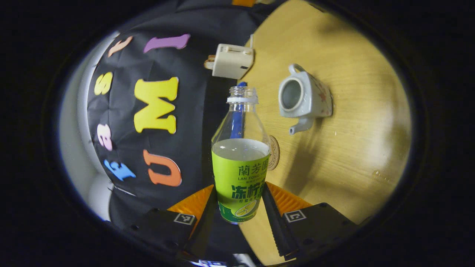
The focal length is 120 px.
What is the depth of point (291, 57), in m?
0.179
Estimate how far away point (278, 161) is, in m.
0.249
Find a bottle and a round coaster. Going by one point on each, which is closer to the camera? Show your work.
Bottle: at (239, 141), depth ≈ 9.9 cm
Round coaster: at (274, 157), depth ≈ 25.7 cm
Depths: 9.9 < 25.7
Closer: bottle
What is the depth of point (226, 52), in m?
0.308
